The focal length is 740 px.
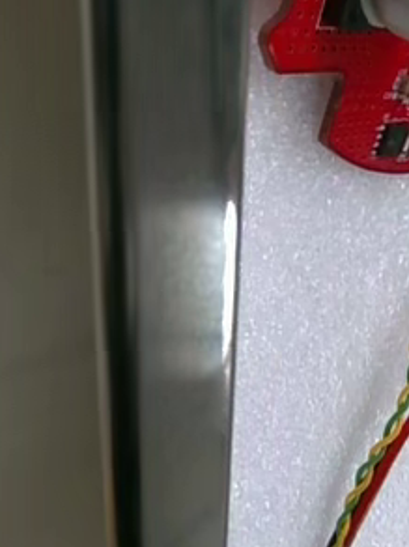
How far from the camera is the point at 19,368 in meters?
0.131

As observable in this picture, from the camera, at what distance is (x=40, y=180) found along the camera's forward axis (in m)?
0.118

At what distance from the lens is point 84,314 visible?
0.442 ft

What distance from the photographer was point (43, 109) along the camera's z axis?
0.113m

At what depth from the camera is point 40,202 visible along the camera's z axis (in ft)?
0.393

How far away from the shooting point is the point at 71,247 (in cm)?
12.7

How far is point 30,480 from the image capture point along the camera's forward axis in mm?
144

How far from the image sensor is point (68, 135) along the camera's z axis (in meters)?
0.118
